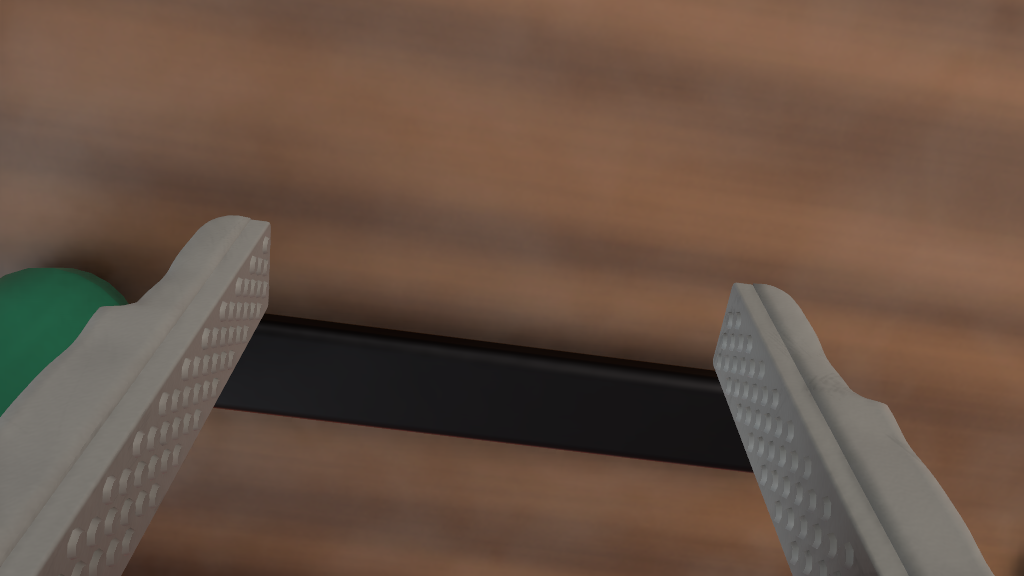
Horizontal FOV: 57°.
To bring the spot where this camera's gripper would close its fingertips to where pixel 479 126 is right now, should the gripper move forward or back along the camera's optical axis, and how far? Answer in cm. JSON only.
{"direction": "forward", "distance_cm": 9.4}

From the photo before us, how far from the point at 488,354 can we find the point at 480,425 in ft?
0.074

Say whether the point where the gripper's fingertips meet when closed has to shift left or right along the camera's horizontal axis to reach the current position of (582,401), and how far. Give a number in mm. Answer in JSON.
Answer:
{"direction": "right", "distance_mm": 23}

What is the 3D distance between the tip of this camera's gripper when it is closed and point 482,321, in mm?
114

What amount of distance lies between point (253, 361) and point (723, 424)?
0.139 m

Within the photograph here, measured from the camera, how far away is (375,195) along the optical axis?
268 millimetres

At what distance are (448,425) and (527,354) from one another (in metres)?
0.032

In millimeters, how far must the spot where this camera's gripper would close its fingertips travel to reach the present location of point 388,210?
109

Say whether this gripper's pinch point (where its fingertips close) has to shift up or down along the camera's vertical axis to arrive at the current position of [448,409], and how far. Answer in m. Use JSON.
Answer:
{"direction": "down", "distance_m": 0.035}

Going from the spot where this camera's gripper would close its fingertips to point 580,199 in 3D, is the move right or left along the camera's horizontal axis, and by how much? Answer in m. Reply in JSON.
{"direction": "right", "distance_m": 0.022}

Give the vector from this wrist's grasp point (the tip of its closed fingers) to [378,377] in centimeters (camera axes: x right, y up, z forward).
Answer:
(-3.7, -2.5, 10.6)

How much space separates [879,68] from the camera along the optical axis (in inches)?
10.17

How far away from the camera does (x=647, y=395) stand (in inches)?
10.91

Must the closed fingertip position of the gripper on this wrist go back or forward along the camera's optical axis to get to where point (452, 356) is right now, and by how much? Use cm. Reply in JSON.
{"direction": "forward", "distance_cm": 10.4}

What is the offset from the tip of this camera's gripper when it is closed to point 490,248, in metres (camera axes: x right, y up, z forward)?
(-0.004, 0.013, 0.106)

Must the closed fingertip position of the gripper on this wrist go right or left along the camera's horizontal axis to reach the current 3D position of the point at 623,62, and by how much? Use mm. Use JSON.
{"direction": "right", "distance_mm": 33}

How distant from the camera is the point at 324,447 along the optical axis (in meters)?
0.295

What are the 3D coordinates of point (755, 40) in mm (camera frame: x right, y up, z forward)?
(66, 67, 255)

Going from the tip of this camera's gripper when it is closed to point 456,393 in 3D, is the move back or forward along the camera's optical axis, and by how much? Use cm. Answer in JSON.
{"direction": "forward", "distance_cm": 10.8}

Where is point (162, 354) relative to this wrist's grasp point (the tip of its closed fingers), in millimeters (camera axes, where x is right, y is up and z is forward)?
(-42, -7, -50)
